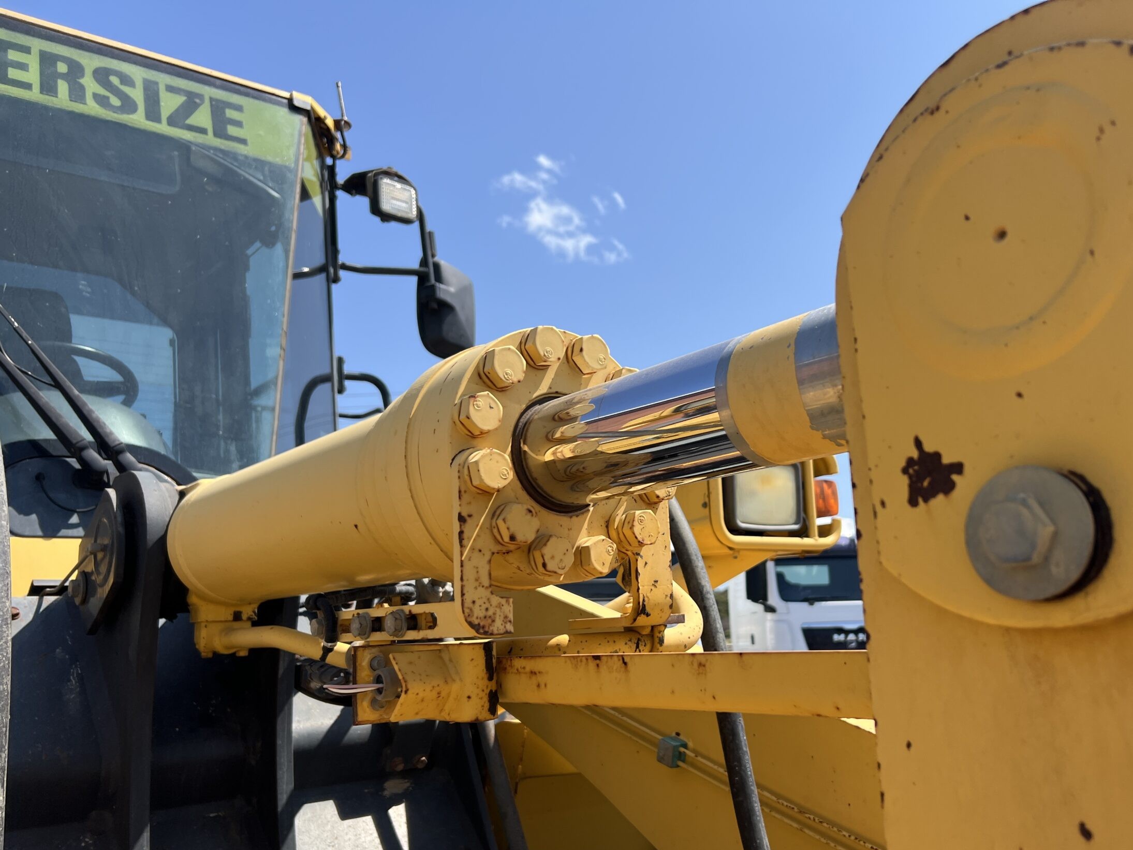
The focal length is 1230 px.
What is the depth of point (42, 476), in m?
2.64
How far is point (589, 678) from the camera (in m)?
1.62
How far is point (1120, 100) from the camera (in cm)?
101.5
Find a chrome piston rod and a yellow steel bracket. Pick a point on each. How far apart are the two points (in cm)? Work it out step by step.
Chrome piston rod: at (692, 417), depth: about 156.0 cm
Yellow steel bracket: at (603, 680), depth: about 159.4 cm
Gap across the image: about 35.8 cm
Depth gap = 159.4 - 156.0 = 3.4 cm
Total distance = sqrt(gap across the image^2 + depth gap^2) = sqrt(35.8^2 + 3.4^2) = 36.0 cm
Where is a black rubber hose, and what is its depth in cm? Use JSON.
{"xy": [729, 730], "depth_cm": 202.1}
